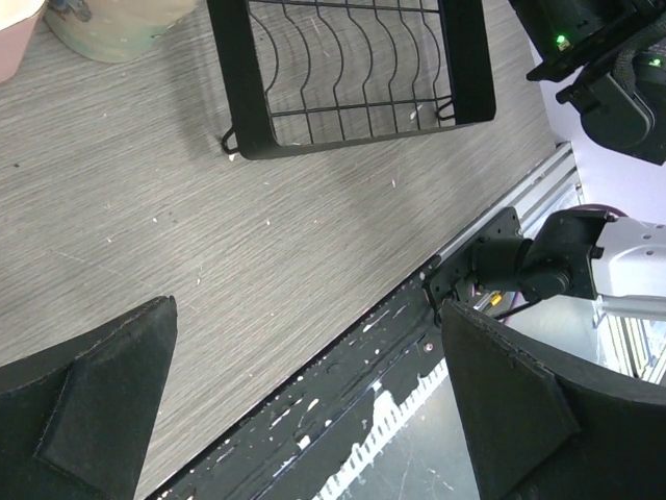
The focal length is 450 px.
How far does the camera sit from the point at column 272, row 222?
A: 25.0in
B: 9.1in
C: 5.5in
D: 15.1in
Answer: D: 15.1in
the point at column 570, row 155 or the point at column 625, row 270 nearer to camera
A: the point at column 625, row 270
B: the point at column 570, row 155
Answer: A: the point at column 625, row 270
Pick the nearer of the point at column 273, row 58 and the point at column 170, row 426.
A: the point at column 273, row 58
B: the point at column 170, row 426
Answer: B: the point at column 170, row 426
Range to the point at column 311, row 50?
A: 30.8in
B: 4.4in
C: 16.1in
D: 8.4in
Answer: C: 16.1in
